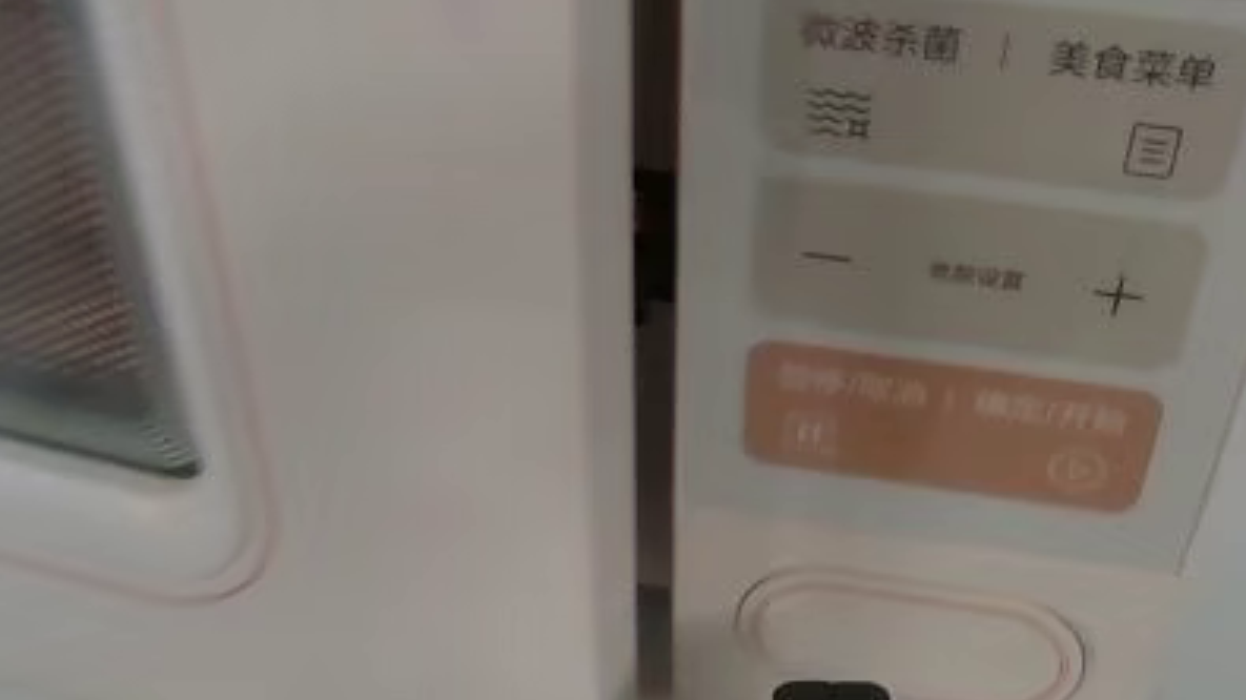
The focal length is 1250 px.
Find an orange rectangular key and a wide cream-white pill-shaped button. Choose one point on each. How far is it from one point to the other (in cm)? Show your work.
Orange rectangular key: pixel (951, 430), depth ~ 17.9 cm
Wide cream-white pill-shaped button: pixel (903, 638), depth ~ 20.4 cm
Gap across the image ~ 3.7 cm
Depth gap = 20.4 - 17.9 = 2.5 cm
Total distance = sqrt(gap across the image**2 + depth gap**2) = sqrt(3.7**2 + 2.5**2) = 4.5 cm
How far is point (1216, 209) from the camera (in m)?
0.155
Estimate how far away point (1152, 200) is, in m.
0.155
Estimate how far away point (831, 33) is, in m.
0.150
